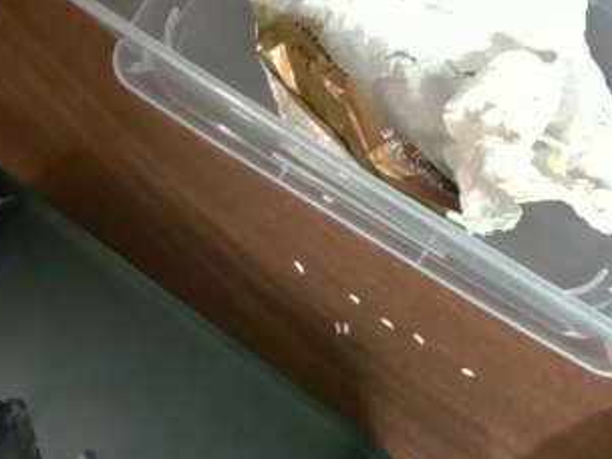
(1) Is the point at column 510, row 41 in excess of 600 millimeters from the lens?
Solution: no
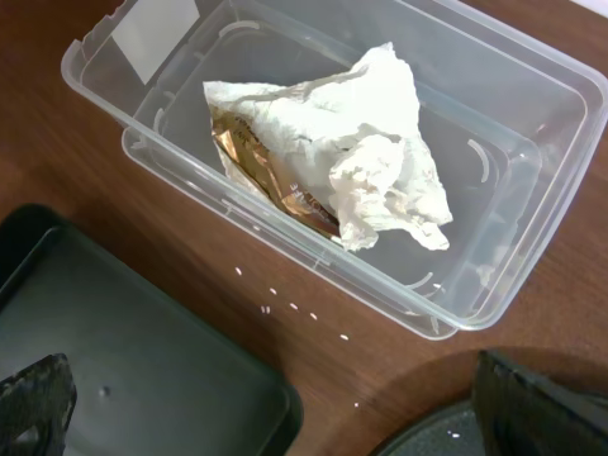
(2) Is the point at column 443, row 414 in excess of 400 millimeters from the lens?
Solution: no
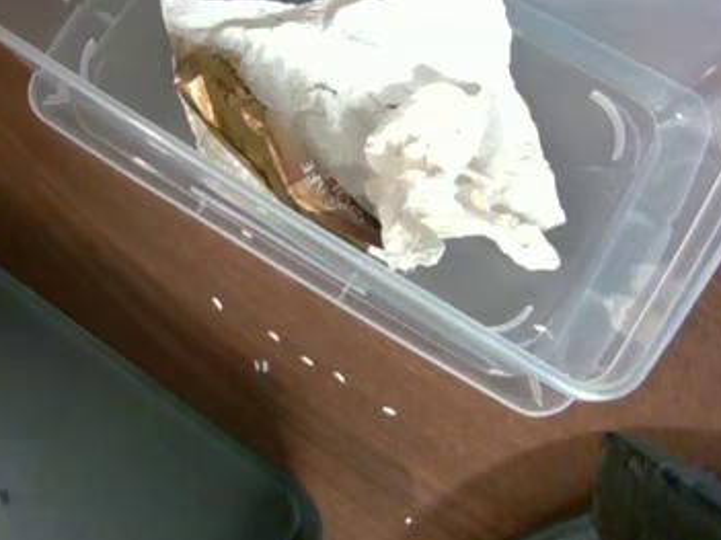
(3) Is the point at column 130, row 167 in excess of 200 millimeters from the lens?
Solution: yes
